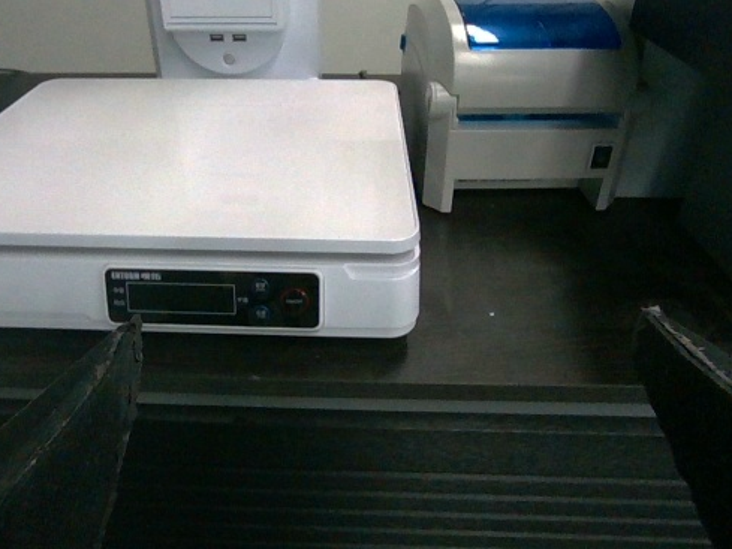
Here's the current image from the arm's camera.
- approach-axis distance from the fingertips to the blue-lidded label printer at (x=532, y=93): 394 millimetres
- the blue-lidded label printer at (x=532, y=93) horizontal side vs hand: Right
